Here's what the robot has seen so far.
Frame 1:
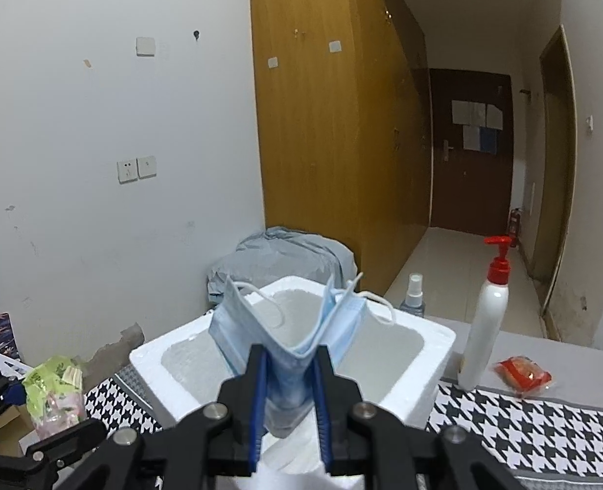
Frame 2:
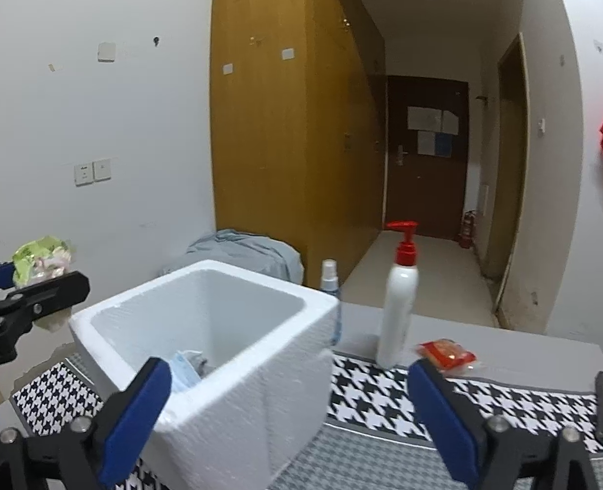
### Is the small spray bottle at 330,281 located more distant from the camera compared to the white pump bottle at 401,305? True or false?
true

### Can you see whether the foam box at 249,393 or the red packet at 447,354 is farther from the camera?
the red packet

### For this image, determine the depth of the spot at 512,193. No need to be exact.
213 centimeters

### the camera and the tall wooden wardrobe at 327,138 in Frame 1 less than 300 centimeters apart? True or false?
true

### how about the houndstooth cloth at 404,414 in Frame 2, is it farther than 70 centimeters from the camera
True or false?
false

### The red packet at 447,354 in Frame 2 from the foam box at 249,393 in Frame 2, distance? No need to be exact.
32 centimeters

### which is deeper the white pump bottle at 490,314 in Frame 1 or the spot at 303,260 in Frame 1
the spot at 303,260 in Frame 1

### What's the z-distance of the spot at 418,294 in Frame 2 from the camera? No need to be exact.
219 centimeters

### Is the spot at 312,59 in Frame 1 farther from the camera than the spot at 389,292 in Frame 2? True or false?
true

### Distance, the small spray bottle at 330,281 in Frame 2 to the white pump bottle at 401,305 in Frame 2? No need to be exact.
11 centimeters

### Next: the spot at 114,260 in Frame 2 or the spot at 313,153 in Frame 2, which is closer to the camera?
the spot at 114,260 in Frame 2

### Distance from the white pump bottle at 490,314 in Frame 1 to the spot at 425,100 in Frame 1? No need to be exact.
326 centimeters

